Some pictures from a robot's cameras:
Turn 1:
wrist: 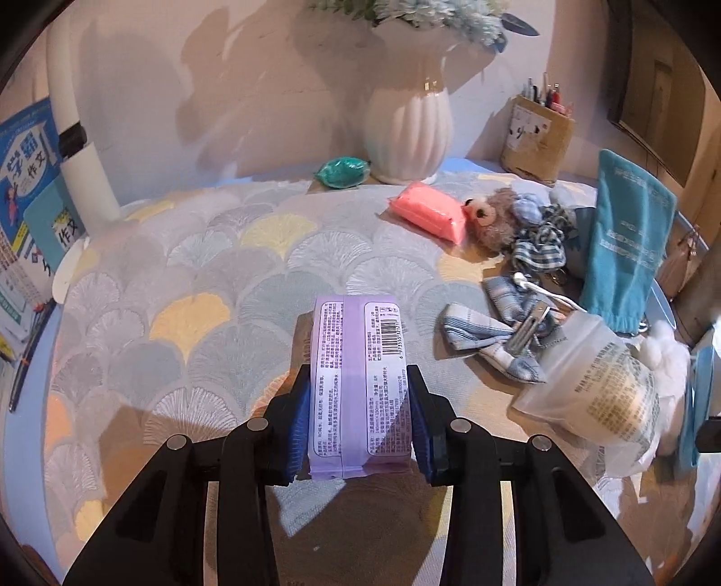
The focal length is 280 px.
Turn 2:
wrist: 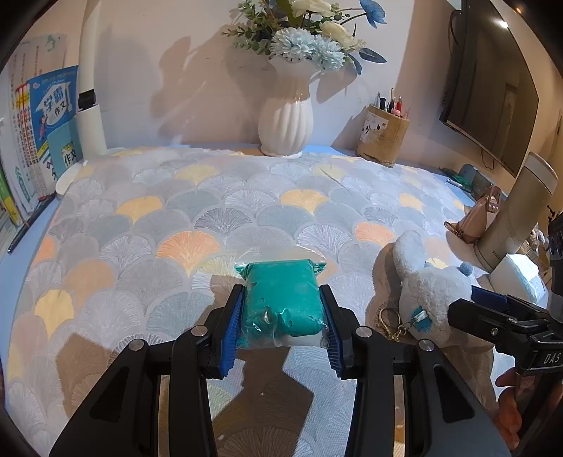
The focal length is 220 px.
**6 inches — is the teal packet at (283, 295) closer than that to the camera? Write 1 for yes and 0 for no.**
1

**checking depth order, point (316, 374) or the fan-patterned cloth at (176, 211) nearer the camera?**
point (316, 374)

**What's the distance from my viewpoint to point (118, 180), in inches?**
8.8 inches

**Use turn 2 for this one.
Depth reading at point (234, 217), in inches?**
8.4 inches

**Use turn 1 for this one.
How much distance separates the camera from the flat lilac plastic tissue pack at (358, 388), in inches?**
3.8 inches

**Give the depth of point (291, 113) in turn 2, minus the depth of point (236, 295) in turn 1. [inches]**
5.0 inches

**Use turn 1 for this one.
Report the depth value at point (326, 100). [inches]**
9.8 inches

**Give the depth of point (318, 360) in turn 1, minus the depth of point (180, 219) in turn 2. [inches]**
-3.5 inches

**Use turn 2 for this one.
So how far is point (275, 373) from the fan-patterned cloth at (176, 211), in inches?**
7.0 inches

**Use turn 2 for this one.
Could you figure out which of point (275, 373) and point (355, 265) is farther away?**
point (355, 265)

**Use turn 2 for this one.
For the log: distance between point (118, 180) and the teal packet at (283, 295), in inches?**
10.6 inches

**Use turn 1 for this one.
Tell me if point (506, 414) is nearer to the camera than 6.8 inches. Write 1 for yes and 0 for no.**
1

